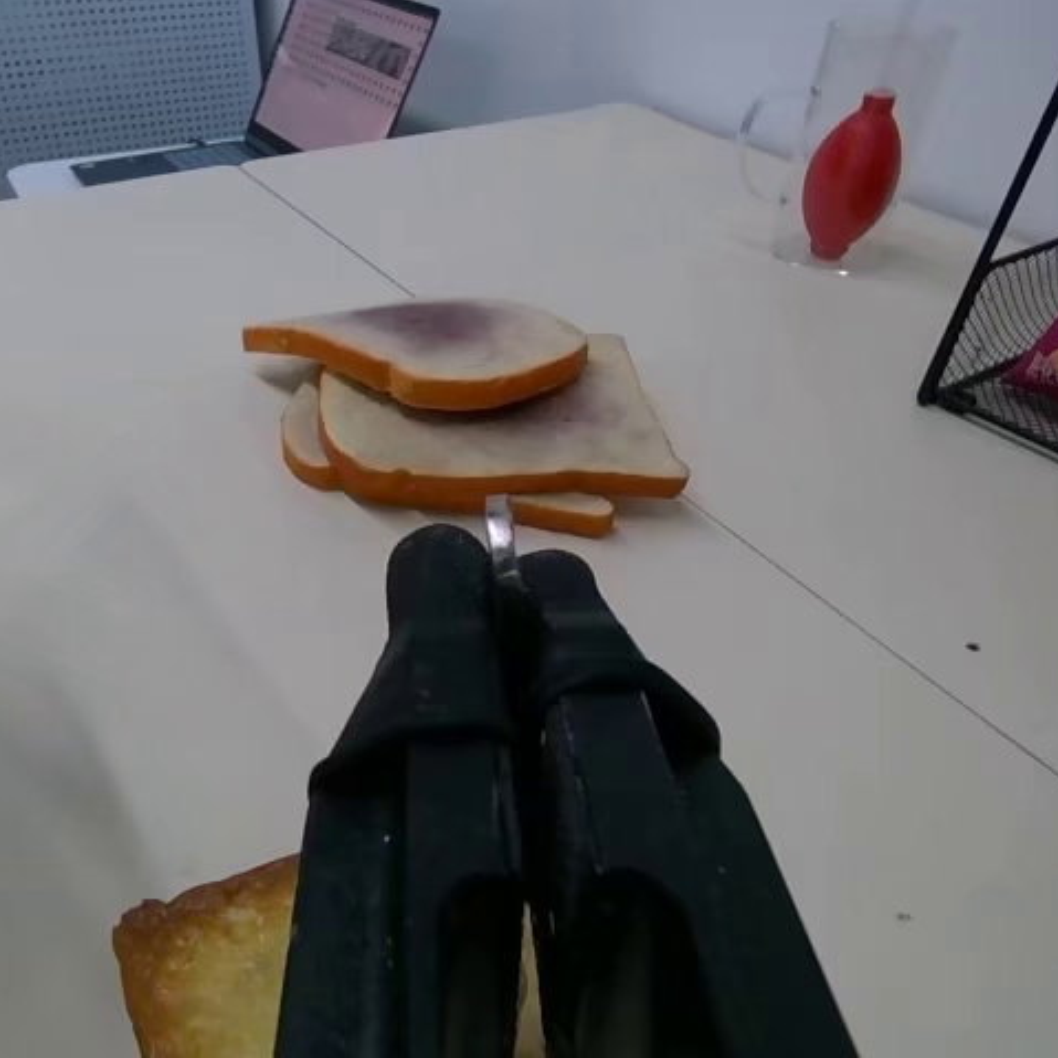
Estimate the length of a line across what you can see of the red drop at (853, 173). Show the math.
Real size: about 4.9 cm
Edges: (816, 155), (893, 193)
Size in the image = sqrt((893 - 816)^2 + (193 - 155)^2) = 86 px
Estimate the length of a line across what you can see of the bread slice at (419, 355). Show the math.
Real size: about 12.0 cm
Edges: (301, 355), (584, 355)
Size in the image = 584 - 301 = 283 px
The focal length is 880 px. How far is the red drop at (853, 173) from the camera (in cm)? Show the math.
Depth = focal length * real size / size in the image = 880 * 4.9 / 86 = 50.1 cm
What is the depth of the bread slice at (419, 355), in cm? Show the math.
Depth = focal length * real size / size in the image = 880 * 12.0 / 283 = 37.3 cm
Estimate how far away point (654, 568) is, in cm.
31.9
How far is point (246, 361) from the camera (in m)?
0.437
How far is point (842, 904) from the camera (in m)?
0.221
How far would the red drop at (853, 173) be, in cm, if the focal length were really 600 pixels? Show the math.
Depth = focal length * real size / size in the image = 600 * 4.9 / 86 = 34.2 cm
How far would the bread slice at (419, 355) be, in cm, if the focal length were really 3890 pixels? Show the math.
Depth = focal length * real size / size in the image = 3890 * 12.0 / 283 = 164.9 cm
